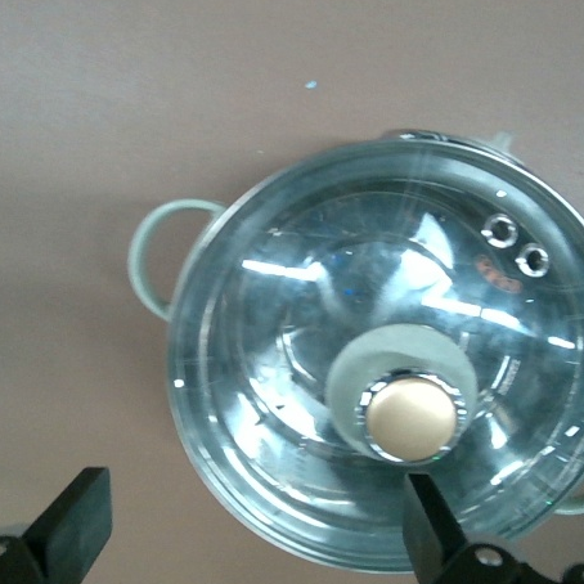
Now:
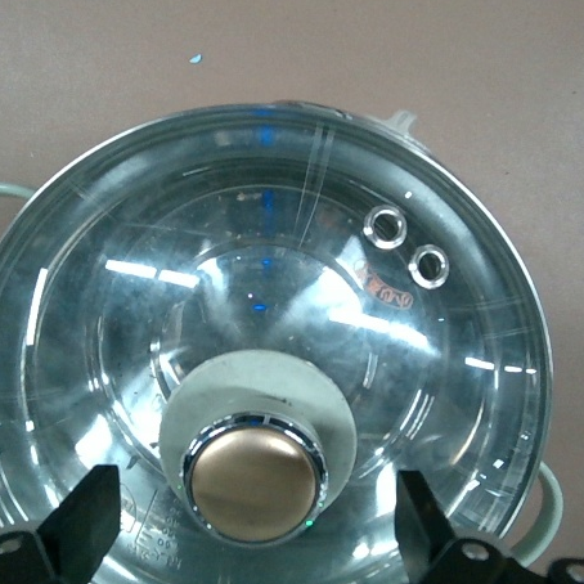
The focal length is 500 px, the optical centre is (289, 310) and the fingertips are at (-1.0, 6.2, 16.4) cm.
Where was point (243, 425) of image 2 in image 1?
[403, 376]
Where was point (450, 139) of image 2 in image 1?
[531, 146]
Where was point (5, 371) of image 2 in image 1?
[196, 350]
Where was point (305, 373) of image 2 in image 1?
[440, 341]
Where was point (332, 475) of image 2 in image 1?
[465, 414]
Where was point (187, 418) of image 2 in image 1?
[353, 375]
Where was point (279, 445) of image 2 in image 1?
[431, 390]
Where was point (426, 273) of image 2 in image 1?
[530, 265]
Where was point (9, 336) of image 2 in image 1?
[200, 322]
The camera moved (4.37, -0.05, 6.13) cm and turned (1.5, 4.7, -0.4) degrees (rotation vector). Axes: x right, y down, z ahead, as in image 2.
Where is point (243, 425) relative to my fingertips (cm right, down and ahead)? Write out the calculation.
In image 1: (403, 376)
Lens distortion: small
With the camera's turn undone = (403, 376) rotated by (-1.5, -4.7, 0.4) degrees = (360, 389)
Shift in x = 360 − 243 = 117 px
Pixels from centre = 360 − 289 = 71 px
Depth = (focal length × move right − pixels from centre × move ahead) / shift = (500 × 4.37 − 71 × 6.13) / 117 = (2185 − 435.23) / 117 = 1749.77 / 117 = 15.0 cm
Right of the camera = (x − centre x) × depth / focal length = (243 − 289) × 15.0 / 500 = -1.4 cm
Down from the camera = (y − centre y) × depth / focal length = (425 − 310) × 15.0 / 500 = 3.5 cm
From the fingertips = (right, down, depth) − fingertips = (-1.4, 3.5, 15.0) − (-1.0, 6.2, 16.4) = (-0.4, -2.7, -1.4) cm
Is that point where the fingertips would close? no
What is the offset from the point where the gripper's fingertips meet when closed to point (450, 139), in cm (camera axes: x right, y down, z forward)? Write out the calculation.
In image 1: (531, 146)
Lens distortion: small
With the camera's turn undone = (531, 146) rotated by (-1.5, -4.7, 0.4) degrees = (482, 167)
Shift in x = 482 − 450 = 32 px
Pixels from centre = 482 − 289 = 193 px
Depth = (focal length × move right − pixels from centre × move ahead) / shift = (500 × 4.37 − 193 × 6.13) / 32 = (2185 − 1183.09) / 32 = 1001.91 / 32 = 31.3 cm
Right of the camera = (x − centre x) × depth / focal length = (450 − 289) × 31.3 / 500 = 10.1 cm
Down from the camera = (y − centre y) × depth / focal length = (139 − 310) × 31.3 / 500 = -10.7 cm
From the fingertips = (right, down, depth) − fingertips = (10.1, -10.7, 31.3) − (-1.0, 6.2, 16.4) = (11.1, -16.9, 14.9) cm
Is that point where the fingertips would close? no
